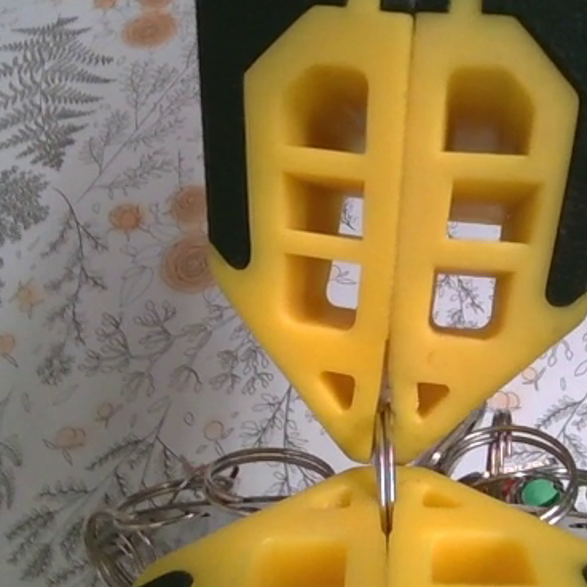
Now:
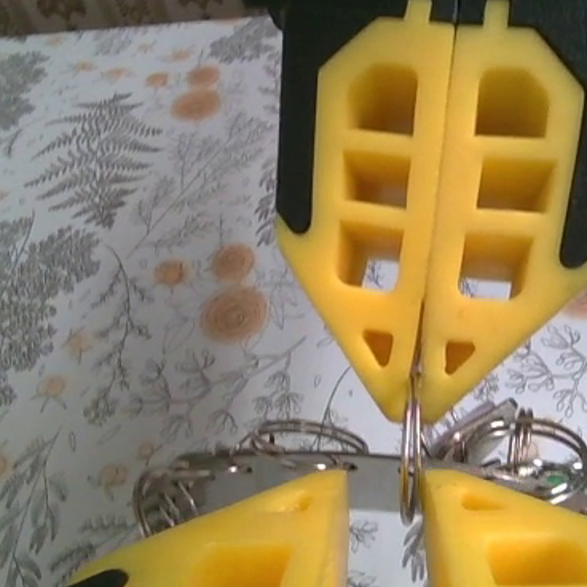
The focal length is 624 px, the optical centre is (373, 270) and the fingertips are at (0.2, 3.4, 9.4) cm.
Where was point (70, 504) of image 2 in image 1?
[26, 469]
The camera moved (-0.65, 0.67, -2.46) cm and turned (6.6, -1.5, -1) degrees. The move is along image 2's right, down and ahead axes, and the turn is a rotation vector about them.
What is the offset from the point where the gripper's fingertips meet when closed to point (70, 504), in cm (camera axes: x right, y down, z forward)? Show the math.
Match in image 1: (26, 469)
Lens distortion: small
Without the rotation = (26, 469) rotated by (-6.6, 1.5, 1) degrees = (28, 542)
Shift in x = 28 - 70 = -42 px
Pixels from centre = 28 - 373 = -345 px
Depth = (focal length * move right - pixels from centre * move ahead) / shift = (624 * (-0.65) - (-345) * (-2.46)) / (-42) = (-405.6 - 848.7) / (-42) = -1254.3 / (-42) = 29.9 cm
Right of the camera ~ -14.7 cm
Down from the camera ~ 11.4 cm
From the fingertips = (right, down, depth) - fingertips = (-14.7, 11.4, 29.9) - (0.2, 3.4, 9.4) = (-14.9, 8.0, 20.5) cm
Between the fingers? no
